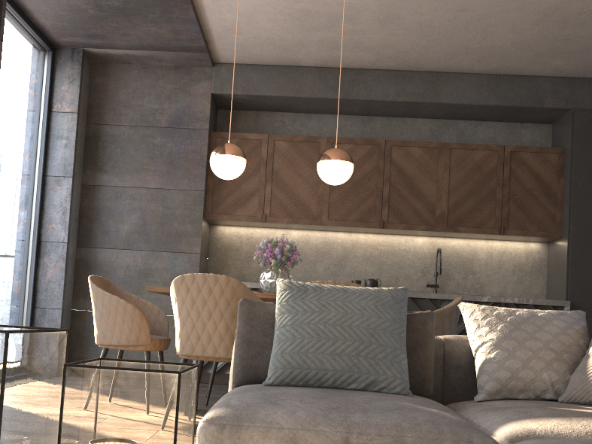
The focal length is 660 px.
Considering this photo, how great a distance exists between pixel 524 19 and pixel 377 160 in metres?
1.79

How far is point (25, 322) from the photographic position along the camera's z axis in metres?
5.77

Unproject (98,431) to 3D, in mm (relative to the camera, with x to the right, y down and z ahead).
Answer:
(-244, 259, 795)

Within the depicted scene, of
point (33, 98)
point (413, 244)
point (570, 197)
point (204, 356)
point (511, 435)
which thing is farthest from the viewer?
point (413, 244)

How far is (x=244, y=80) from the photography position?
6.50m

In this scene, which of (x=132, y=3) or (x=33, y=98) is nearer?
(x=132, y=3)

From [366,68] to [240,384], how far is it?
4.53 meters

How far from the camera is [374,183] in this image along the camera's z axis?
21.3 feet

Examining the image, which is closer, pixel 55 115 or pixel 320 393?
pixel 320 393

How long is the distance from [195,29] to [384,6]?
1.58 m

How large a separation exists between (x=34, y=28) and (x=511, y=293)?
16.6 ft

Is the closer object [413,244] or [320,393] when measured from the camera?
[320,393]

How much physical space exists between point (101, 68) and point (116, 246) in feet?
5.71

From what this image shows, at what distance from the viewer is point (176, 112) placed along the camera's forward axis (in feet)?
21.2

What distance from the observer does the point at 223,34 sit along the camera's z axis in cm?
590

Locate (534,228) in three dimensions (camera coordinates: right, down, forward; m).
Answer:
(2.25, 0.07, 6.40)

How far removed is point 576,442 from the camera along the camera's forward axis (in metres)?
1.61

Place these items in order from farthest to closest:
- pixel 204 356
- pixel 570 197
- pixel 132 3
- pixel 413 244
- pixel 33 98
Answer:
pixel 413 244 > pixel 570 197 > pixel 33 98 > pixel 132 3 > pixel 204 356

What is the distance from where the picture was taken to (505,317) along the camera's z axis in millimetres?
2616

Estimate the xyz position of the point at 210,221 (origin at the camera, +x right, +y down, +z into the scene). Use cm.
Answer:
(-85, 0, 657)

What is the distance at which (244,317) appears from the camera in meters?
2.60

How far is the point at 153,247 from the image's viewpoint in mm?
6258

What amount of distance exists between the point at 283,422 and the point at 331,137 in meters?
4.93
